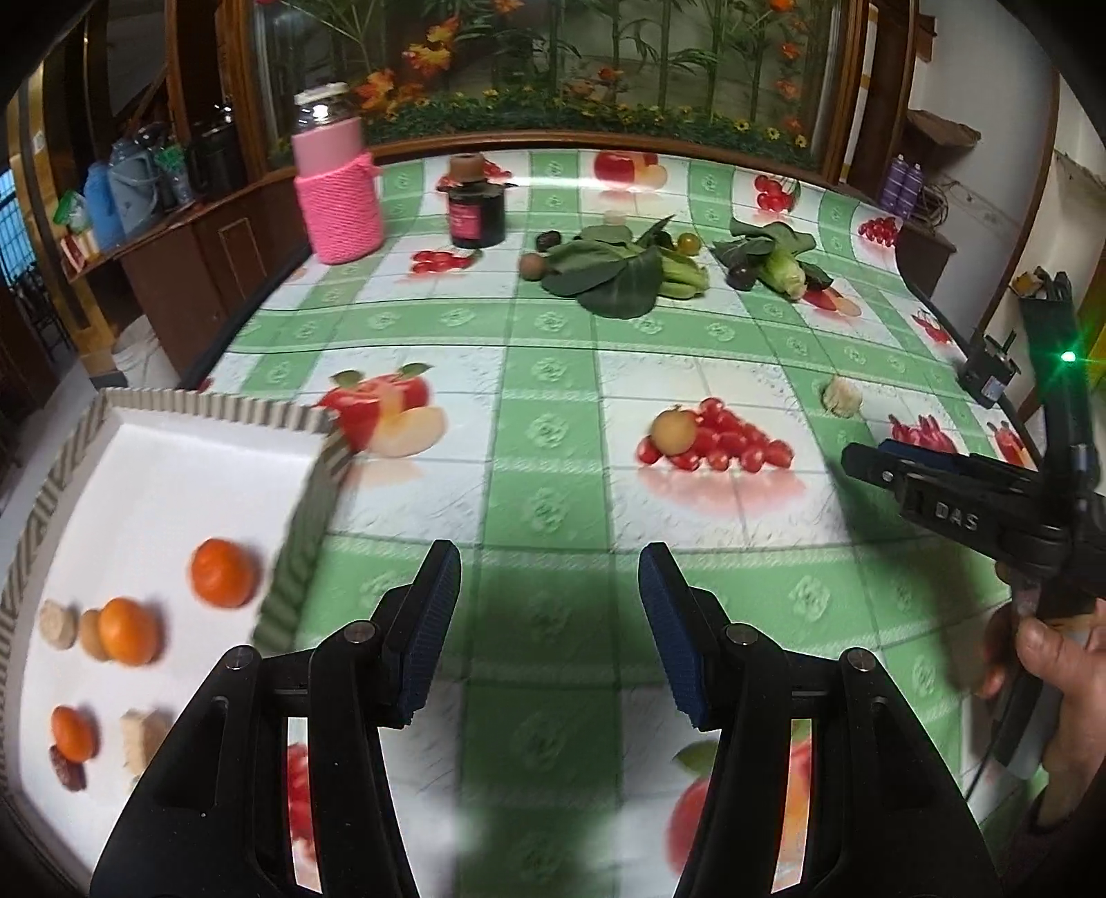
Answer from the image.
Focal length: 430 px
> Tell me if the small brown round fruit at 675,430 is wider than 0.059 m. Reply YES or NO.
NO
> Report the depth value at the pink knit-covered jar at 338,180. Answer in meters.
About 0.30 m.
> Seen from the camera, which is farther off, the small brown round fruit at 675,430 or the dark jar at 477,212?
The more distant is the dark jar.
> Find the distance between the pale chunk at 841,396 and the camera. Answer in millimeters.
It's 234 mm away.
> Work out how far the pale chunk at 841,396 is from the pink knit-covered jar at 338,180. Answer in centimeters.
Close to 44 cm.
